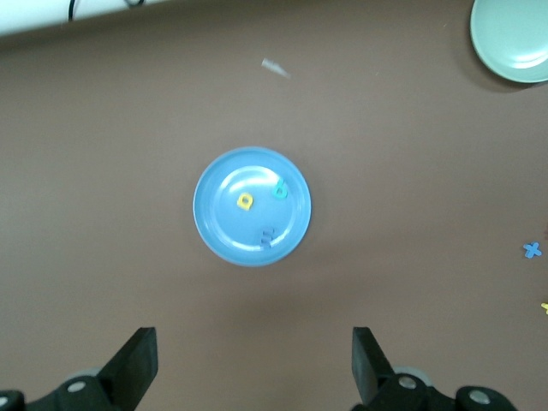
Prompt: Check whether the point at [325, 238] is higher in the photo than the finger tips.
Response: Yes.

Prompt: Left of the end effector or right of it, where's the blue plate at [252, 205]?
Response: Left.

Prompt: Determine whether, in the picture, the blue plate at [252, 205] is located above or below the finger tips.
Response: Above.

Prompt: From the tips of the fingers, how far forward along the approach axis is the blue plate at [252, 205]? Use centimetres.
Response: 41.4cm.

